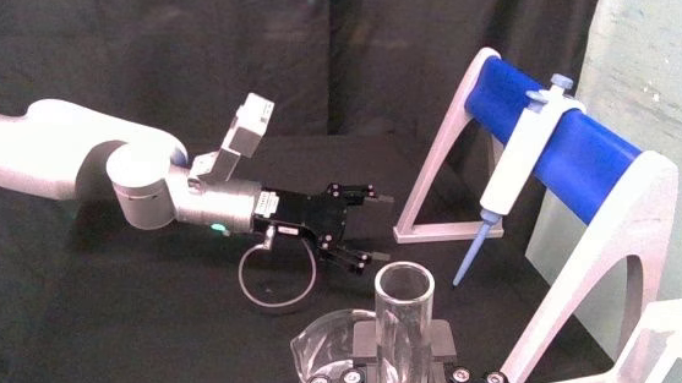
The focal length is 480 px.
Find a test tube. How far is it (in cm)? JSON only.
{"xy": [403, 284], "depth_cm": 14.4}
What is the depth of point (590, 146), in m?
0.396
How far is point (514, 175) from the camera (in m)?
0.446
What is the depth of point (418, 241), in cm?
68.9
